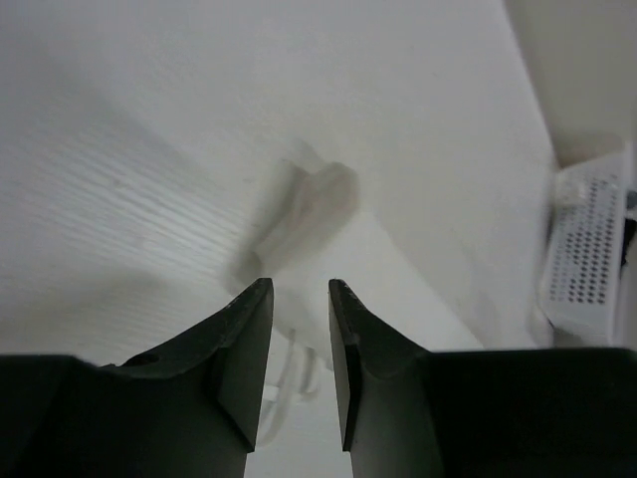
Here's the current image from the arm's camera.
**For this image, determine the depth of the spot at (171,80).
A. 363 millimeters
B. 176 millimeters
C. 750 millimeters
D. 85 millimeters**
B

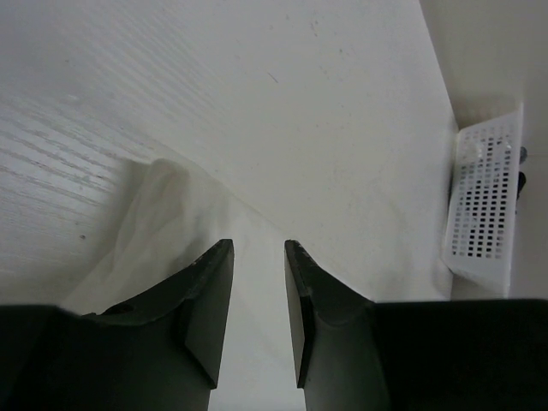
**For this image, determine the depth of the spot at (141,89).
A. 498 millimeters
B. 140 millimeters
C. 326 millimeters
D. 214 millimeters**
B

